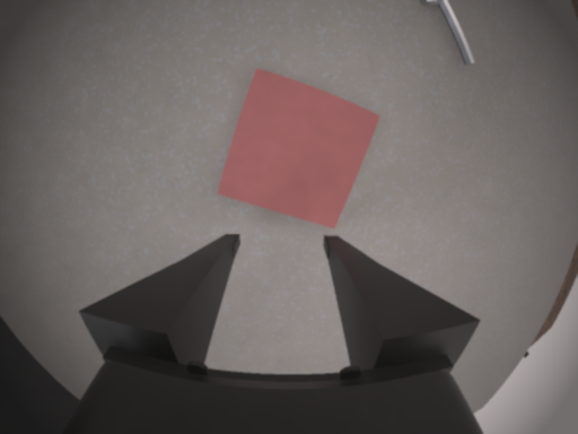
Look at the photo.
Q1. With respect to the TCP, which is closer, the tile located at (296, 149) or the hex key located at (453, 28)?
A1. the tile

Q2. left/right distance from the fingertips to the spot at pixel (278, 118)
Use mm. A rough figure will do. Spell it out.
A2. left by two millimetres

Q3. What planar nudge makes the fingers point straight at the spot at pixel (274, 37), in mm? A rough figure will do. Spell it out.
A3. left by four millimetres / up by one hundred twenty-one millimetres

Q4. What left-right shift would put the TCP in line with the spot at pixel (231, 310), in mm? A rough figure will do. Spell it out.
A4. left by forty-three millimetres

